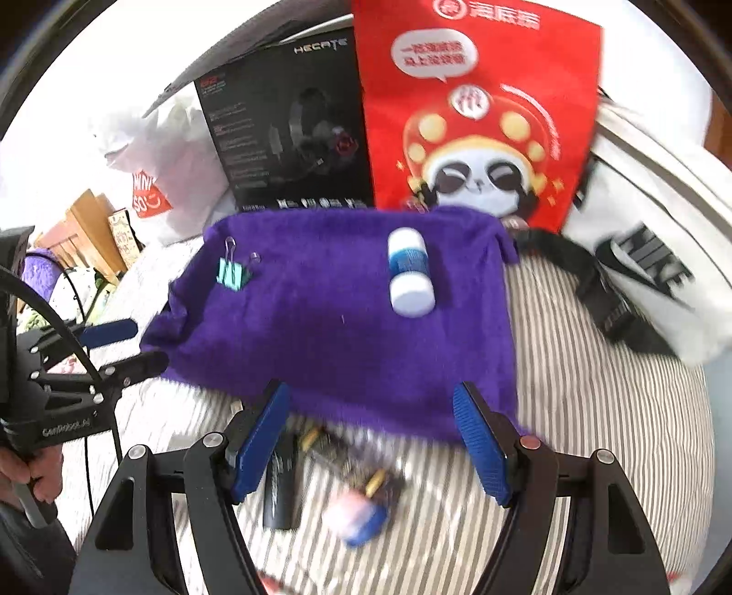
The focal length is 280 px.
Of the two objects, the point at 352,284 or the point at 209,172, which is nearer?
the point at 352,284

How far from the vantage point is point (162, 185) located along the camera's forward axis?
26.0 centimetres

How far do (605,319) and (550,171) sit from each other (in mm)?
158

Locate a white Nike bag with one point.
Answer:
[649, 256]

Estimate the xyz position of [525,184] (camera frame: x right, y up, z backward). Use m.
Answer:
(0.160, 0.131, -0.240)

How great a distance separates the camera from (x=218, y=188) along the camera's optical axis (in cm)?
34.2

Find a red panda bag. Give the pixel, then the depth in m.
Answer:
(475, 114), 0.199 m

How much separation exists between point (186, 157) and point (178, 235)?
0.137 m

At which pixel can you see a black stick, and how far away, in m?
[281,485], 0.162 m

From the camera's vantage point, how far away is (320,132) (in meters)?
0.262

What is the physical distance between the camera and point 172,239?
361mm

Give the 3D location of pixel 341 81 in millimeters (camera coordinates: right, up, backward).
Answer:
(-31, 228, -209)

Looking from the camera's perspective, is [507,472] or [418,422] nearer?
[507,472]

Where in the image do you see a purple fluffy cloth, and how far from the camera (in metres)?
(348, 320), 0.247 metres

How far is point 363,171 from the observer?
0.973 ft

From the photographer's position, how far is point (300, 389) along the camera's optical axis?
21.2 centimetres

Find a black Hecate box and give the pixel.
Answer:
(287, 132)

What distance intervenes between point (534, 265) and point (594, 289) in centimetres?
7.8

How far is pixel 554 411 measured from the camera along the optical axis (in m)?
0.180

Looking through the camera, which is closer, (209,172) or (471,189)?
(471,189)

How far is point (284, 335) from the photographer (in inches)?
9.62

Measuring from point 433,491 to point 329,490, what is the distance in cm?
7.3

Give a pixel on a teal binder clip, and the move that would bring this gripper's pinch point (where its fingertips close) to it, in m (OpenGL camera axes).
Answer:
(234, 273), offset (-0.153, 0.078, -0.151)
